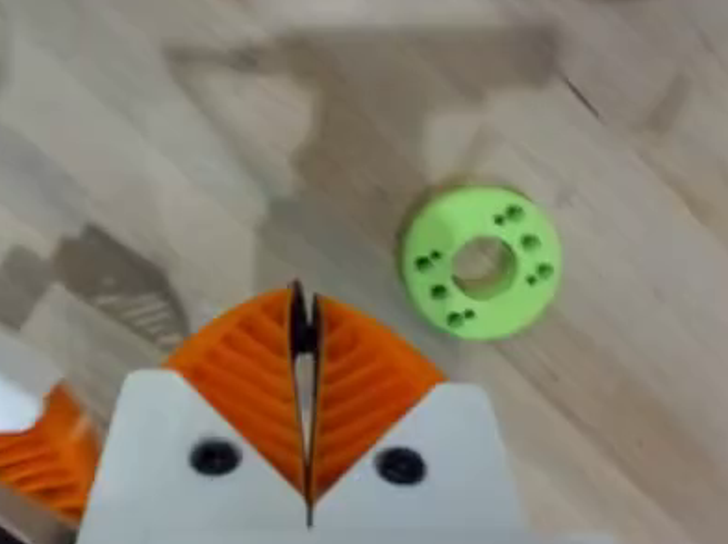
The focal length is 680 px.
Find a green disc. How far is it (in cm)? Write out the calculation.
Position in the image: (478, 308)
Edges: (401, 263), (560, 263)
Size in the image = 560 - 401 = 159 px
Actual size ≈ 9.1 cm
Depth = focal length × actual size / size in the image = 680 × 9.1 / 159 = 38.9 cm
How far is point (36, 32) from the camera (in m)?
0.370
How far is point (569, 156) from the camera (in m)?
0.392
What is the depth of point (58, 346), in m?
0.425
